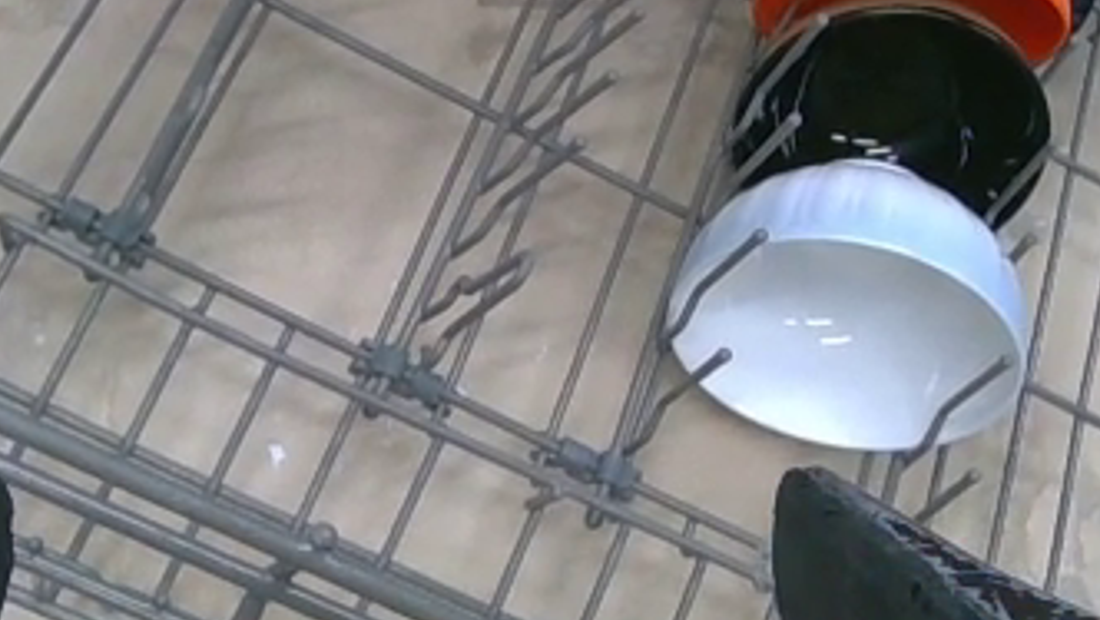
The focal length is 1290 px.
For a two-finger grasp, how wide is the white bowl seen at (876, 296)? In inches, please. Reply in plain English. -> From the image, the width of the white bowl seen at (876, 296) is estimated at 4.4 inches.
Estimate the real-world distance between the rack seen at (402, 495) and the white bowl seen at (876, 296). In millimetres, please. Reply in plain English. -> A string stretched from the rack seen at (402, 495) to the white bowl seen at (876, 296) would measure 176 millimetres.
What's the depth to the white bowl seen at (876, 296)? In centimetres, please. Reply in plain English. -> Measured from the camera, the white bowl seen at (876, 296) is 43.2 centimetres away.
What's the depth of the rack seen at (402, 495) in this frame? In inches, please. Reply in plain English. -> The z-distance from the camera to the rack seen at (402, 495) is 18.0 inches.
